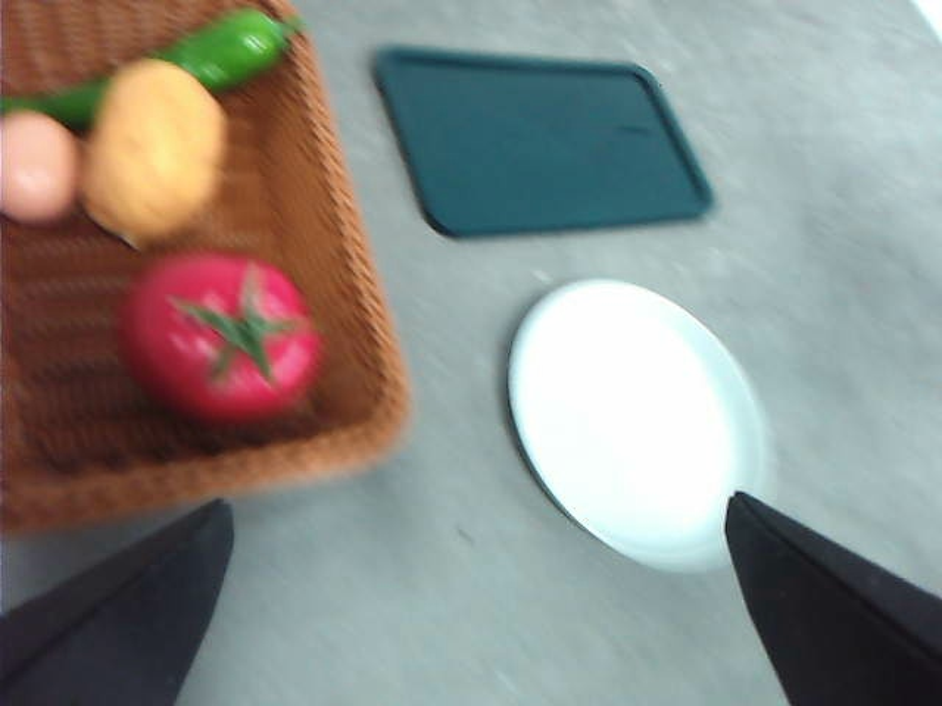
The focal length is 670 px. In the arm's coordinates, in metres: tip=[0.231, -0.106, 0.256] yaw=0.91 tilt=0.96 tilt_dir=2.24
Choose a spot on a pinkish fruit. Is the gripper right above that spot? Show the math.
Pinkish fruit: pixel (31, 163)
Spot straight below the gripper: (318, 674)
Error right in the picture ~ -0.170 m
Error up in the picture ~ 0.204 m
Picture right, in the arm's axes = (cos(yaw), sin(yaw)) = (cos(0.91), sin(0.91)) = (0.614, 0.790)
Picture up, in the arm's axes = (-sin(yaw), cos(yaw)) = (-0.790, 0.614)
Move = error right * picture right + error up * picture up = -0.170 * (0.614, 0.790) + 0.204 * (-0.790, 0.614) = (-0.266, -0.009) m
Goal = tip + move = (0.231, -0.106) + (-0.266, -0.009) = (-0.035, -0.115) m
Distance to move = sqrt((-0.266)**2 + (-0.009)**2) = 0.266 m
Lined up (within 0.02 m)? 0.266 >= 0.02, so no
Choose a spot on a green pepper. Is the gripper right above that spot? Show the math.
Green pepper: pixel (222, 47)
Spot straight below the gripper: (318, 674)
Error right in the picture ~ -0.102 m
Error up in the picture ~ 0.303 m
Picture right, in the arm's axes = (cos(yaw), sin(yaw)) = (cos(0.91), sin(0.91)) = (0.614, 0.790)
Picture up, in the arm's axes = (-sin(yaw), cos(yaw)) = (-0.790, 0.614)
Move = error right * picture right + error up * picture up = -0.102 * (0.614, 0.790) + 0.303 * (-0.790, 0.614) = (-0.302, 0.105) m
Goal = tip + move = (0.231, -0.106) + (-0.302, 0.105) = (-0.071, -0.001) m
Distance to move = sqrt((-0.302)**2 + 0.105**2) = 0.320 m
Lined up (within 0.02 m)? 0.320 >= 0.02, so no
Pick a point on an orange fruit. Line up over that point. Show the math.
Orange fruit: pixel (155, 149)
Spot straight below the gripper: (318, 674)
Error right in the picture ~ -0.115 m
Error up in the picture ~ 0.210 m
Picture right, in the arm's axes = (cos(yaw), sin(yaw)) = (cos(0.91), sin(0.91)) = (0.614, 0.790)
Picture up, in the arm's axes = (-sin(yaw), cos(yaw)) = (-0.790, 0.614)
Move = error right * picture right + error up * picture up = -0.115 * (0.614, 0.790) + 0.210 * (-0.790, 0.614) = (-0.237, 0.038) m
Goal = tip + move = (0.231, -0.106) + (-0.237, 0.038) = (-0.006, -0.068) m
Distance to move = sqrt((-0.237)**2 + 0.038**2) = 0.240 m
Lined up before moving (within 0.02 m)? 0.240 >= 0.02, so no
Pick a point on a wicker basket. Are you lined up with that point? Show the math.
Wicker basket: pixel (353, 280)
Spot straight below the gripper: (318, 674)
Error right in the picture ~ -0.015 m (measured parallel to the ground, though from here the point appears right of the landing spot)
Error up in the picture ~ 0.172 m
Picture right, in the arm's axes = (cos(yaw), sin(yaw)) = (cos(0.91), sin(0.91)) = (0.614, 0.790)
Picture up, in the arm's axes = (-sin(yaw), cos(yaw)) = (-0.790, 0.614)
Move = error right * picture right + error up * picture up = -0.015 * (0.614, 0.790) + 0.172 * (-0.790, 0.614) = (-0.145, 0.094) m
Goal = tip + move = (0.231, -0.106) + (-0.145, 0.094) = (0.086, -0.012) m
Distance to move = sqrt((-0.145)**2 + 0.094**2) = 0.173 m
Lined up (within 0.02 m)? 0.173 >= 0.02, so no
